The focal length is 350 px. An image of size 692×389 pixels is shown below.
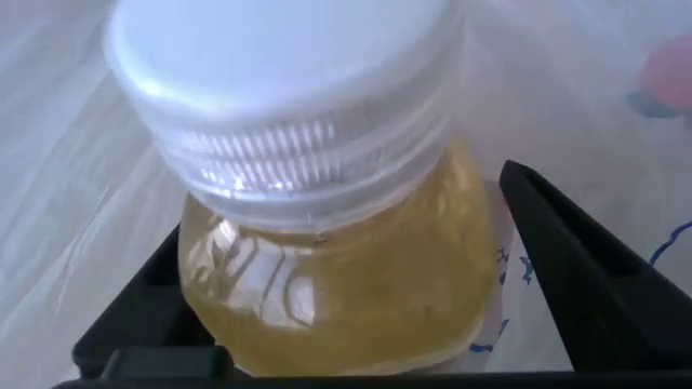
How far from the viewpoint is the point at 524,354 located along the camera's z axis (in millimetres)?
147

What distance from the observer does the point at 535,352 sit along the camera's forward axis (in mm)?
146

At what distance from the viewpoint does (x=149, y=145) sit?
0.23 meters
